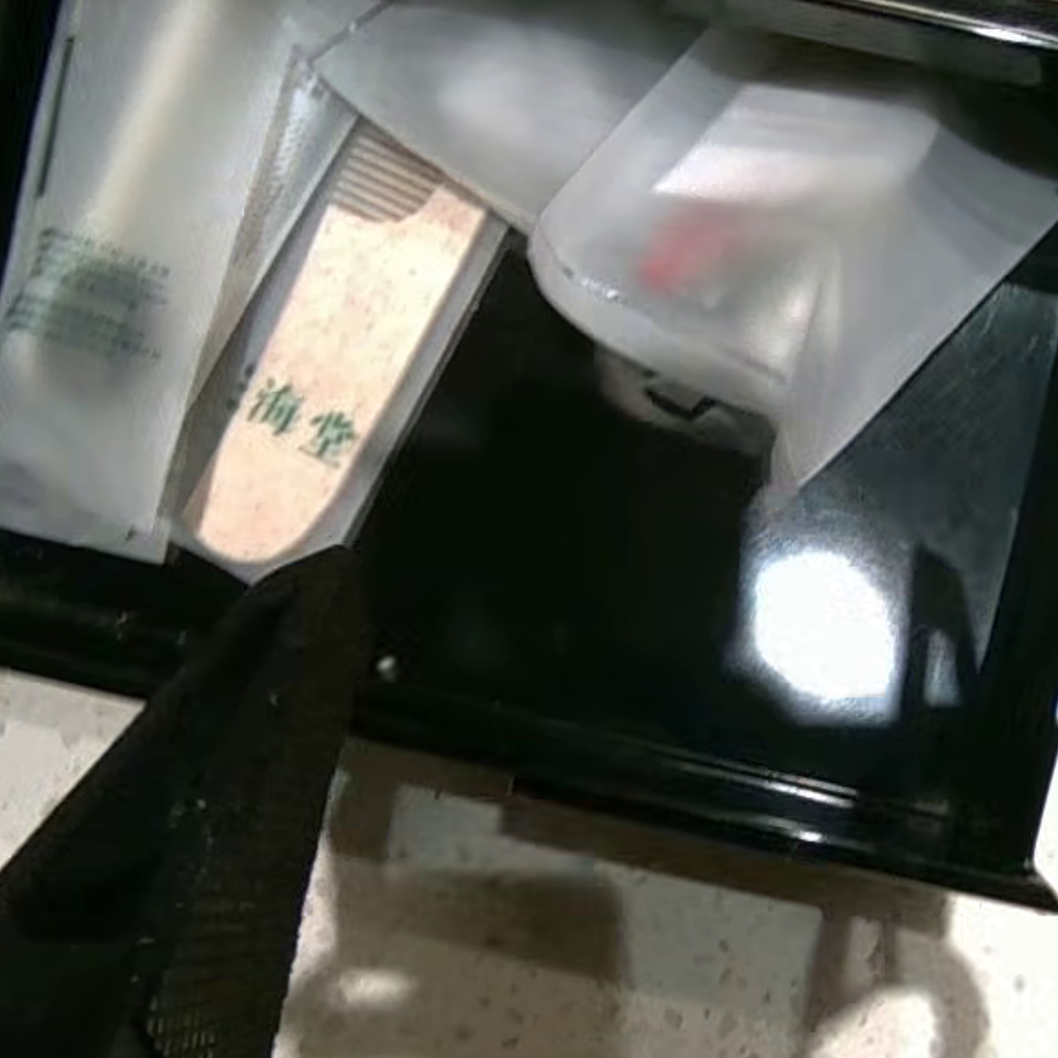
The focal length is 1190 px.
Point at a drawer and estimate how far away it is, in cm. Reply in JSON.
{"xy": [745, 672], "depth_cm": 22.4}
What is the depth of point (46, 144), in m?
0.19
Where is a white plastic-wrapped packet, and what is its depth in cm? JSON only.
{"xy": [153, 141], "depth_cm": 18.7}
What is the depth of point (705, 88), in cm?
19.0
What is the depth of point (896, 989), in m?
0.23
